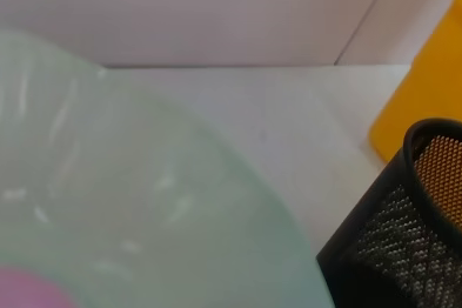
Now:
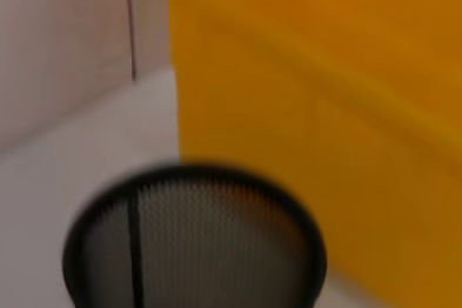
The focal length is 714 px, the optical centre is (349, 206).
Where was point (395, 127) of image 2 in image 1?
out of view
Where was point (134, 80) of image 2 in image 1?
[335, 65]
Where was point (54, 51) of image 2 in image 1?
[313, 13]
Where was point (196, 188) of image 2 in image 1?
out of view
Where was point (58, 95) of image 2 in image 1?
[292, 49]
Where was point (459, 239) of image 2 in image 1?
out of view
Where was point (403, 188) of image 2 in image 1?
out of view
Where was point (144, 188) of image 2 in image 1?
[444, 139]
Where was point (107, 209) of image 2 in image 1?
[422, 141]
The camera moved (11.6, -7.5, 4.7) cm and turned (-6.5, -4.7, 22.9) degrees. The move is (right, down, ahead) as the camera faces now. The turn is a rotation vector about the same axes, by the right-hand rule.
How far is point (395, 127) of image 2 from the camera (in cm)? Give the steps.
Match in image 1: out of view, so can't triangulate
Depth by eye ≈ 28.2 cm
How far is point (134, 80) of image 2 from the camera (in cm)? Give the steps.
Match in image 1: (335, 65)
Lens distortion: small
Corrected for the turn = (335, 65) rotated by (6.5, 4.7, -22.9) degrees = (321, -14)
Disparity in x = 321 - 134 = 187 px
Pixels from centre = 321 - 349 = -28 px
Depth = (focal length · move right - pixels from centre · move ahead) / disparity = (714 · 11.6 - (-28) · 4.7) / 187 = (8282.4 - (-131.6)) / 187 = 8414 / 187 = 45.0 cm
